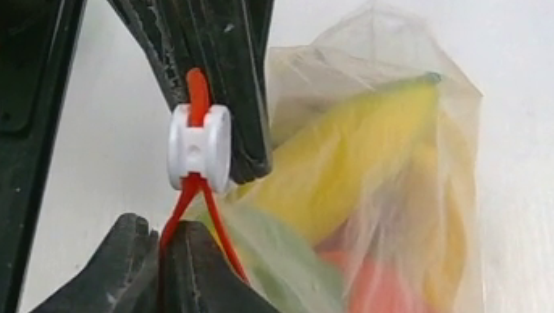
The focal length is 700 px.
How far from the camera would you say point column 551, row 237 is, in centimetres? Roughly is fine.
The camera is 39 cm from point column 551, row 237.

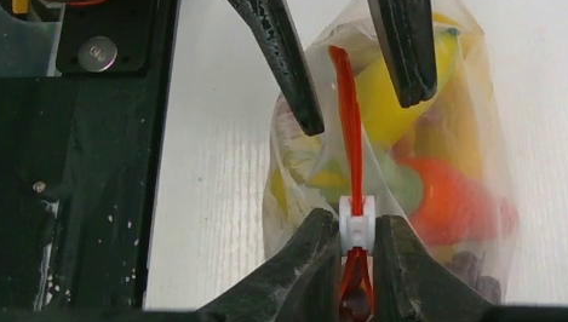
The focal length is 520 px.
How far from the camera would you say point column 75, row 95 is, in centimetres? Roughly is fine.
The camera is 43 cm from point column 75, row 95.

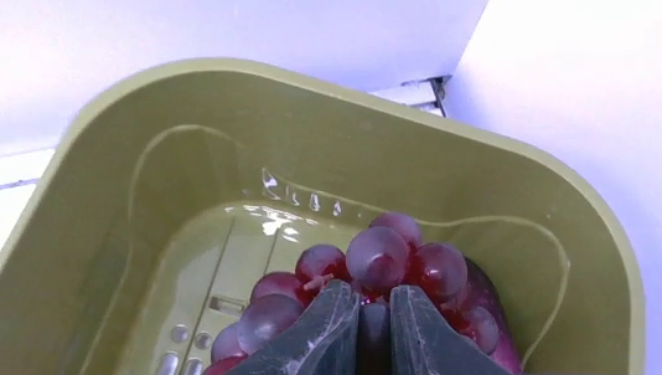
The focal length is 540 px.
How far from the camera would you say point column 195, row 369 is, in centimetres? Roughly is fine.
The camera is 34 cm from point column 195, row 369.

